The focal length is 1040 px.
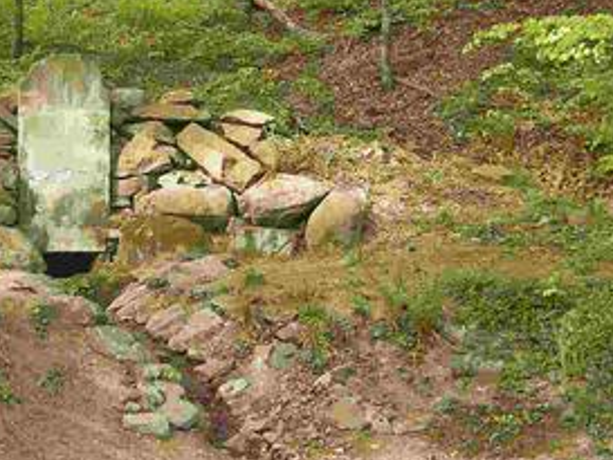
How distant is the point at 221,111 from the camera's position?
12195 mm

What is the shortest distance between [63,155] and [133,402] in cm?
400

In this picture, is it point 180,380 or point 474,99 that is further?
point 474,99

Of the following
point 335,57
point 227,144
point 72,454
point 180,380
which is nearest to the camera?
point 72,454

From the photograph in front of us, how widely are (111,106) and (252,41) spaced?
314cm

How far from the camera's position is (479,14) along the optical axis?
14.4 m

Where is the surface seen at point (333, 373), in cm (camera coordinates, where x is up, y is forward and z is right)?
(-109, 818, 19)

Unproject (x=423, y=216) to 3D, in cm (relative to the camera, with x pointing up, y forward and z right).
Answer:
(14, 1037, 110)

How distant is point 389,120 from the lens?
12.3m

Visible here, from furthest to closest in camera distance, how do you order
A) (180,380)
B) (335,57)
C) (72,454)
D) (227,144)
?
(335,57) → (227,144) → (180,380) → (72,454)

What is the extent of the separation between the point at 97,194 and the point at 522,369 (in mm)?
5037

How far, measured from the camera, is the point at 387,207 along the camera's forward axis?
1057cm

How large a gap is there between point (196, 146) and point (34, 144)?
5.83 ft

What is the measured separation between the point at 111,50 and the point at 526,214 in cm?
651

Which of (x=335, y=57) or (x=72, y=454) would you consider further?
(x=335, y=57)

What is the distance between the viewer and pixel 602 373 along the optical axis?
25.3 feet

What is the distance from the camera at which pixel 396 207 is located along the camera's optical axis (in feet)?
34.7

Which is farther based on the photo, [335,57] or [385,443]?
[335,57]

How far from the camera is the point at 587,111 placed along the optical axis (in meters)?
11.5

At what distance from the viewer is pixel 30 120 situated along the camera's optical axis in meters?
11.2

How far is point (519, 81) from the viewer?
12.4 metres

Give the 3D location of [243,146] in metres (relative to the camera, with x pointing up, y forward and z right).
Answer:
(0.92, 11.55, -0.70)

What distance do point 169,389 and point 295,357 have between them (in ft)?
3.35
